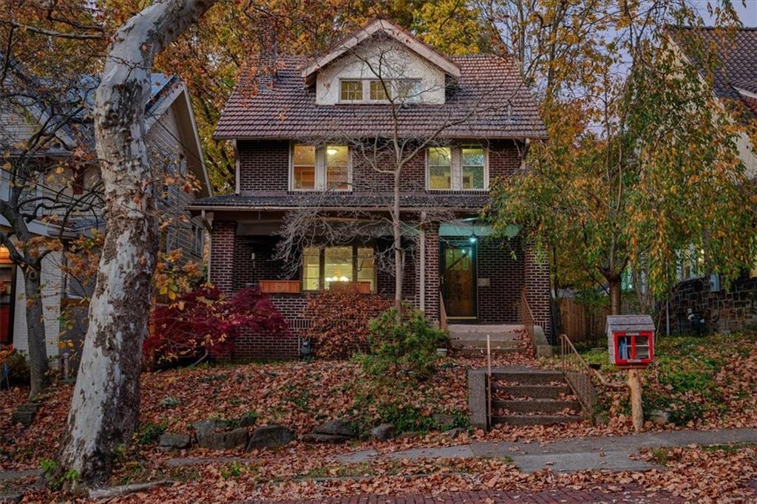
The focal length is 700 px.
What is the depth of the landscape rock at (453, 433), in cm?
1102.3
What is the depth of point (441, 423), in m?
11.367
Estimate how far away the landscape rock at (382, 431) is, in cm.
1115.6
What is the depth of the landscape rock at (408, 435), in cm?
1114.8
